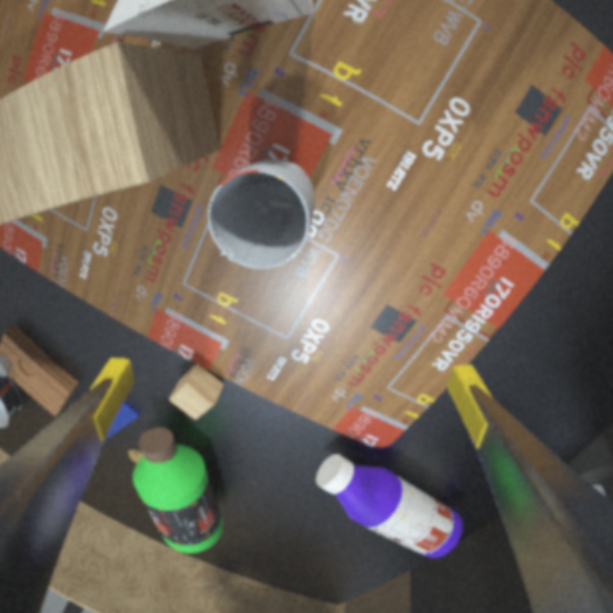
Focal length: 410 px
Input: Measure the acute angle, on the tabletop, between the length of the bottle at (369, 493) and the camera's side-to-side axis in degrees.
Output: About 41°
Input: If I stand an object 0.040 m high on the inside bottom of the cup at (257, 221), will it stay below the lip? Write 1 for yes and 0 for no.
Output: 1
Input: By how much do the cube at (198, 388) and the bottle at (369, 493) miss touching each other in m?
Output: About 0.106 m
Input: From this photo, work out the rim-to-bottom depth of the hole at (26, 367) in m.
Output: About 0.003 m
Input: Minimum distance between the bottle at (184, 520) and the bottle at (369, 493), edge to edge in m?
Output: About 0.099 m
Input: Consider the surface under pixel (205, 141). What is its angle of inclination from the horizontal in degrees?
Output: About 90°
